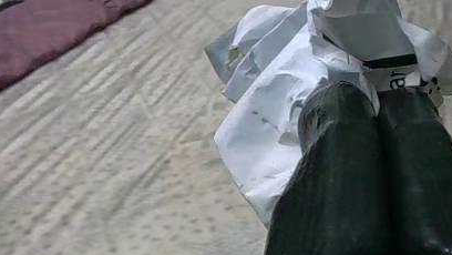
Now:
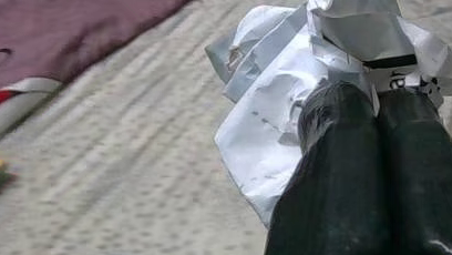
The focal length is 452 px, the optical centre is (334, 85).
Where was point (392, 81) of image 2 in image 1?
moved
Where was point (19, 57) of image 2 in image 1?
out of view
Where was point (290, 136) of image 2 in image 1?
moved
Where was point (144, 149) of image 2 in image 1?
[20, 178]
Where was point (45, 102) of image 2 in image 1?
out of view
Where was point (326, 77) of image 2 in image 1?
moved
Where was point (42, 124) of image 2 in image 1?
out of view
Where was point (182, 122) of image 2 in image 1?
[65, 149]
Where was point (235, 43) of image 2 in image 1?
moved
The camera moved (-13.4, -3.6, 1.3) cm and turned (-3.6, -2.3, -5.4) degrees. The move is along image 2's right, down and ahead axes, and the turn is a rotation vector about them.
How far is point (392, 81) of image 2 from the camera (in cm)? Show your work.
In image 1: it moved, so can't triangulate
Depth by eye ≈ 9.7 cm
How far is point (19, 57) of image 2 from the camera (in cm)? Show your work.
In image 1: out of view, so can't triangulate
Depth by eye ≈ 64.5 cm
